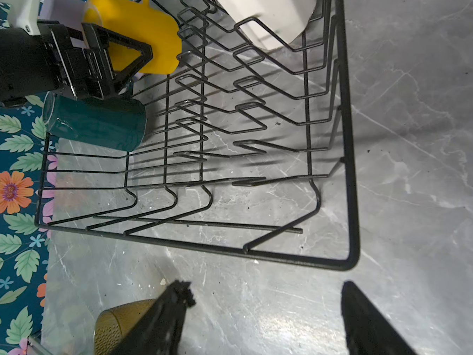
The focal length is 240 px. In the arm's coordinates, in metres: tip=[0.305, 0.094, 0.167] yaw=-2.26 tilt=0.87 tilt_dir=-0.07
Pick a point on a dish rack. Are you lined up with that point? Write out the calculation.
Dish rack: pixel (247, 141)
Where the gripper would land if lowered vertically: (352, 245)
Gap right in the image: about -0.110 m
Gap up in the image: about 0.109 m
Image right, in the arm's axes = (cos(yaw), sin(yaw)) = (cos(-2.26), sin(-2.26)) = (-0.636, -0.772)
Image up, in the arm's axes = (-sin(yaw), cos(yaw)) = (0.772, -0.636)
Move = gap right * image right + gap up * image up = -0.110 * (-0.636, -0.772) + 0.109 * (0.772, -0.636) = (0.154, 0.016) m
New position = tip + move = (0.305, 0.094) + (0.154, 0.016) = (0.459, 0.110) m
Distance to move = sqrt(0.154^2 + 0.016^2) = 0.155 m
Lined up (within 0.02 m)? 0.155 >= 0.02, so no
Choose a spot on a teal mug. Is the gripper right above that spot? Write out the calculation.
Teal mug: pixel (107, 123)
Where the gripper would land if lowered vertically: (352, 245)
Gap right in the image: about -0.303 m
Gap up in the image: about 0.146 m
Image right, in the arm's axes = (cos(yaw), sin(yaw)) = (cos(-2.26), sin(-2.26)) = (-0.636, -0.772)
Image up, in the arm's axes = (-sin(yaw), cos(yaw)) = (0.772, -0.636)
Move = gap right * image right + gap up * image up = -0.303 * (-0.636, -0.772) + 0.146 * (0.772, -0.636) = (0.305, 0.141) m
New position = tip + move = (0.305, 0.094) + (0.305, 0.141) = (0.610, 0.235) m
Distance to move = sqrt(0.305^2 + 0.141^2) = 0.336 m
Lined up (within 0.02 m)? 0.336 >= 0.02, so no
